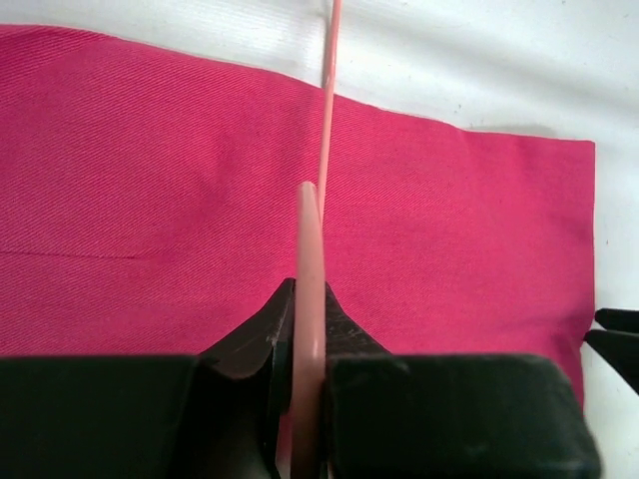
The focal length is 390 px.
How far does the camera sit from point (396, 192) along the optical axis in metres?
0.261

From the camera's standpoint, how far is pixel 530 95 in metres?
0.340

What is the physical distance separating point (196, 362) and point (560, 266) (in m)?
0.368

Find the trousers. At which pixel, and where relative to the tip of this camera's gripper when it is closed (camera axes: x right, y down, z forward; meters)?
(150,201), offset (-0.083, -0.039, 0.051)

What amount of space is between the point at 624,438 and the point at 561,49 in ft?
1.324

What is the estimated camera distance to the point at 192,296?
20.7cm

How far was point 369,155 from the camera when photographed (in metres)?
0.256

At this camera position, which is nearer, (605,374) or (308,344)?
(308,344)

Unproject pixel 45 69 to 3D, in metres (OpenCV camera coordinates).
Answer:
(-0.133, -0.085, 0.186)

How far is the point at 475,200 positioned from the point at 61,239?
26.4 centimetres

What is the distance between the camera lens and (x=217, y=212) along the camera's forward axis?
0.213m

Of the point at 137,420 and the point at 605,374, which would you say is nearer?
the point at 137,420

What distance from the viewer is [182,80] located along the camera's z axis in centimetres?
20.6

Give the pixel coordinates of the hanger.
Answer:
(324,130)

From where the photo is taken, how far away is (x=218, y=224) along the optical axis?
0.213m

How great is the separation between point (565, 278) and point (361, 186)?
0.703ft

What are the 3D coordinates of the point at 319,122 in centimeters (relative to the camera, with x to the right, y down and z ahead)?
(-0.2, -7.6, 24.1)

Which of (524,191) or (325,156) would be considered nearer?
(325,156)

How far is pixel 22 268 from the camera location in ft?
0.589
